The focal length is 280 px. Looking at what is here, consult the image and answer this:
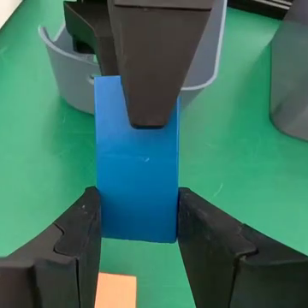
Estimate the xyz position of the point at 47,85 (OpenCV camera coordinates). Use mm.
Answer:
(-109, -70, 272)

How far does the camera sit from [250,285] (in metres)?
0.058

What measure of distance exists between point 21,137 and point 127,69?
19.4cm

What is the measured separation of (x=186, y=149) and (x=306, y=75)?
4.85 inches

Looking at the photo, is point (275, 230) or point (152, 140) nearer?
point (152, 140)

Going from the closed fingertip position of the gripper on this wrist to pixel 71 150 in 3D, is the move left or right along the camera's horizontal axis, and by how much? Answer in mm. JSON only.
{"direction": "left", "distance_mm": 68}

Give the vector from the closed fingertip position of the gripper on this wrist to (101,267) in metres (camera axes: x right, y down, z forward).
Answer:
(-0.032, 0.066, 0.095)

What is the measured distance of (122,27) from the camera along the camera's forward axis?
77 mm

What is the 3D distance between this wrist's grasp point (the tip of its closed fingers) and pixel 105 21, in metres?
0.085

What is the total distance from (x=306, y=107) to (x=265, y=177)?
7.5 centimetres

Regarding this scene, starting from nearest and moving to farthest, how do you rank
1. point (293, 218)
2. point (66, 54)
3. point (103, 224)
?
point (103, 224) → point (66, 54) → point (293, 218)

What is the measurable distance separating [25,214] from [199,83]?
0.179 m

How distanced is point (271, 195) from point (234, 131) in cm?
7.3

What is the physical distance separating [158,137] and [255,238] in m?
0.044

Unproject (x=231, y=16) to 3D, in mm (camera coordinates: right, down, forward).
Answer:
(106, -191, 407)

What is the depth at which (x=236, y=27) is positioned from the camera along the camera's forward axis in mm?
397

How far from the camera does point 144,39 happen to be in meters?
0.079

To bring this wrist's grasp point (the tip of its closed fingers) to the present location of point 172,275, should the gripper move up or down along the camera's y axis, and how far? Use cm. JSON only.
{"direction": "down", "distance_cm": 7.3}

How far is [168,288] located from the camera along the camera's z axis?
0.211 meters

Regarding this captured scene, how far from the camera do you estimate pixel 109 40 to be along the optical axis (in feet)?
0.404

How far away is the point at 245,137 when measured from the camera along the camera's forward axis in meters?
0.305

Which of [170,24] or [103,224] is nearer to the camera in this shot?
[170,24]

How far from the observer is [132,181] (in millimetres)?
99

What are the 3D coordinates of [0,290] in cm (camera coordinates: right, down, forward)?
(-2.0, 1.8, 3.4)

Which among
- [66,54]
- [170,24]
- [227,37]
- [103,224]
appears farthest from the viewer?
[227,37]

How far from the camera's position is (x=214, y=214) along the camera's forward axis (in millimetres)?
83
